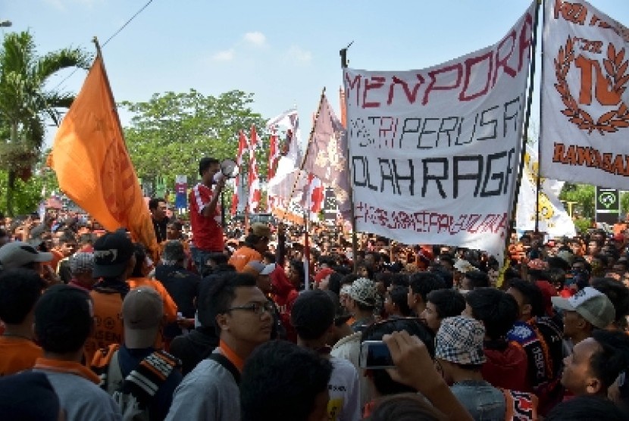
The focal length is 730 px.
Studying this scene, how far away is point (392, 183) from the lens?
23.9 feet

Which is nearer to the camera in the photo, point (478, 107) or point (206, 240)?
point (478, 107)

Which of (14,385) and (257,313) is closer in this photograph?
(14,385)

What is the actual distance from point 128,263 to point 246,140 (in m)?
18.2

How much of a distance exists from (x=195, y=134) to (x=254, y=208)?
3530 cm

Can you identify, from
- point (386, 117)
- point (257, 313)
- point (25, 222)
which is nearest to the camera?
point (257, 313)

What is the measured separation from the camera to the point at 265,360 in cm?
226

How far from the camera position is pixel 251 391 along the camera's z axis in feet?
7.21

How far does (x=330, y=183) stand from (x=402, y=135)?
2836 mm

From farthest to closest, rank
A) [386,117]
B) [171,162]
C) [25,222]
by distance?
[171,162] > [25,222] > [386,117]

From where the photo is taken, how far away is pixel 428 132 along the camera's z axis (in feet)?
23.3

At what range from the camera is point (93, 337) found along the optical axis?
4227mm

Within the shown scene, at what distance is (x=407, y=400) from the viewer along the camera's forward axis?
1.92m

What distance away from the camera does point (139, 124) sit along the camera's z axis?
5419cm

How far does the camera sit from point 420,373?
2.09 meters

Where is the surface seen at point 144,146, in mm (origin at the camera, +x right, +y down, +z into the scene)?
(-12360, -4652, 53031)

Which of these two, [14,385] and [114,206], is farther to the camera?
[114,206]

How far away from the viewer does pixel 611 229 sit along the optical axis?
77.4ft

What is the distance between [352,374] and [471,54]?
162 inches

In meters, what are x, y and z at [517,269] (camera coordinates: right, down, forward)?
(2.68, 0.79, 9.63)

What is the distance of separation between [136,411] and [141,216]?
3.89m

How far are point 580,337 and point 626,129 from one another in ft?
8.38

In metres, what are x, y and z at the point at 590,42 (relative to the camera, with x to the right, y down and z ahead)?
(2.52, -1.53, 6.66)
